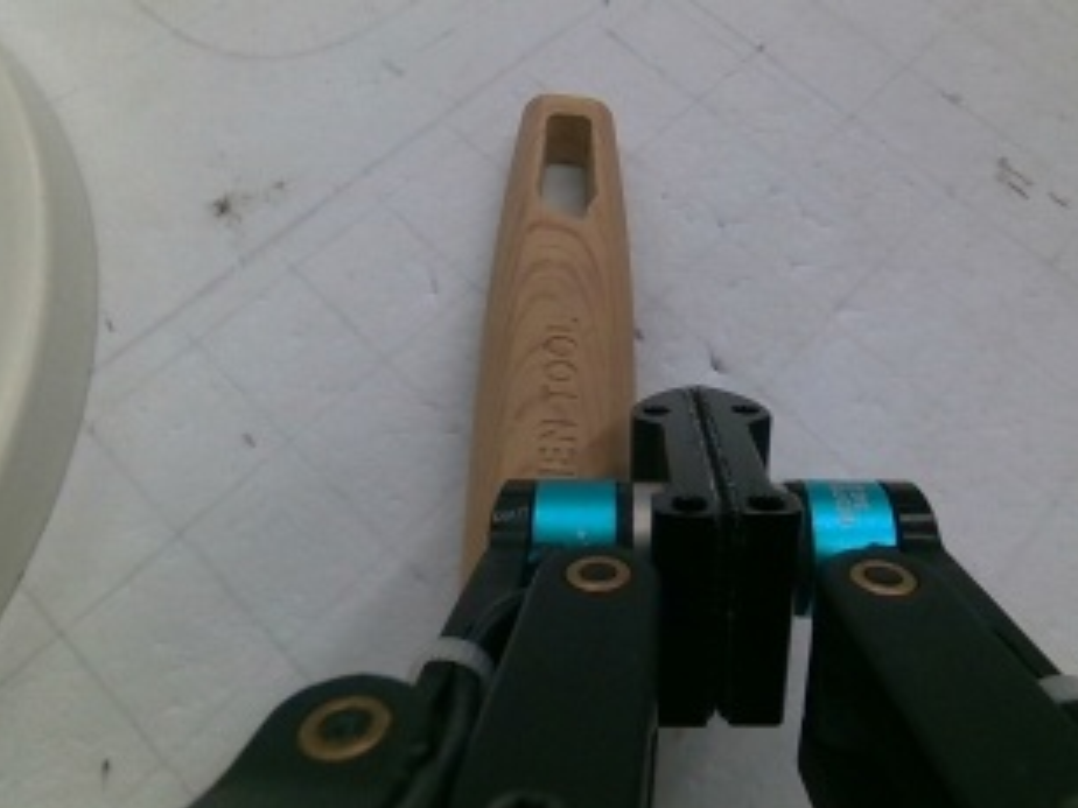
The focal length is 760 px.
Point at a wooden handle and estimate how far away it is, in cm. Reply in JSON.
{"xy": [558, 334], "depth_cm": 11.1}
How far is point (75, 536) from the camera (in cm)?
11.1
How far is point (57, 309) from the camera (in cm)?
11.6
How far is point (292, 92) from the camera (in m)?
0.143
